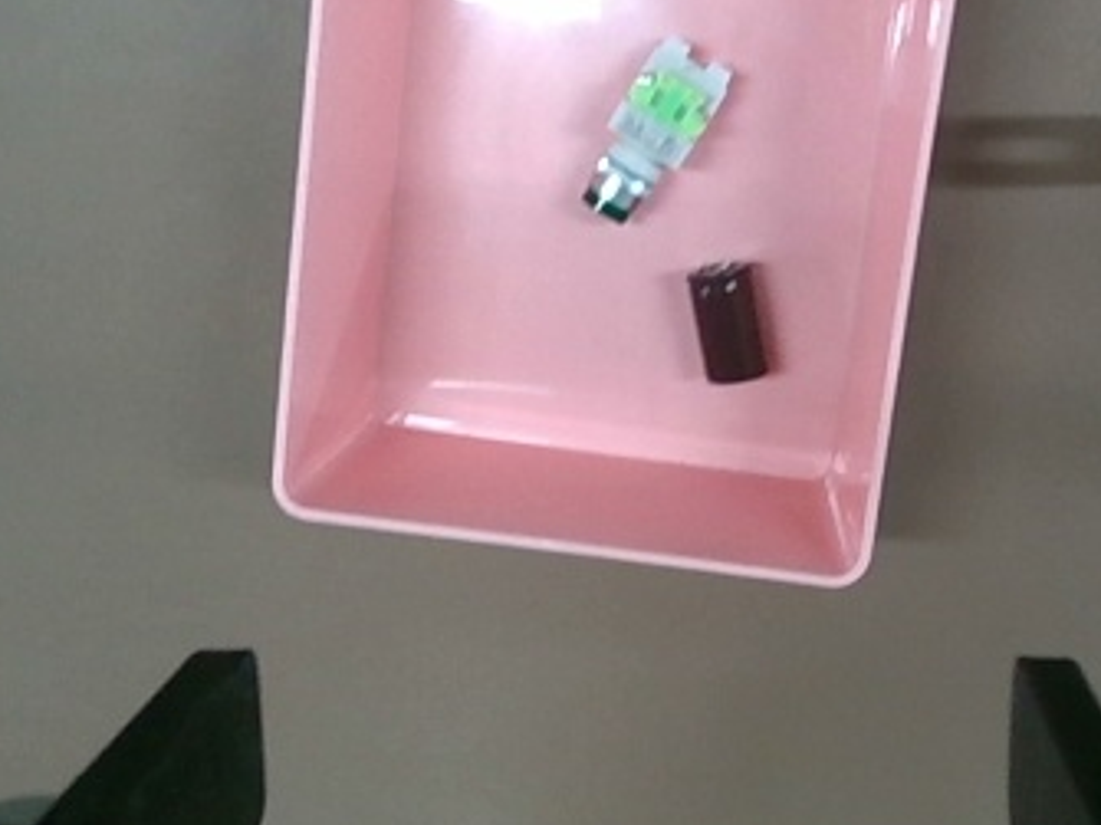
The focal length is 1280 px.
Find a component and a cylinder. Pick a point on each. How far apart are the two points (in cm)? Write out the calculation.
Component: pixel (652, 133), depth ≈ 55.0 cm
Cylinder: pixel (727, 320), depth ≈ 57.5 cm
Difference in the image plane ≈ 8.8 cm
Depth difference = 57.5 - 55.0 = 2.5 cm
Distance = √(difference in the image plane² + depth difference²) = √(8.8² + 2.5²) = 9.1 cm
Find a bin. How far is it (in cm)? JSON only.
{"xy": [504, 340], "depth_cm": 59.6}
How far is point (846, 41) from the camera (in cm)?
57.6
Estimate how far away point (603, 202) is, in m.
0.558
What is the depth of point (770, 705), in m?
0.618
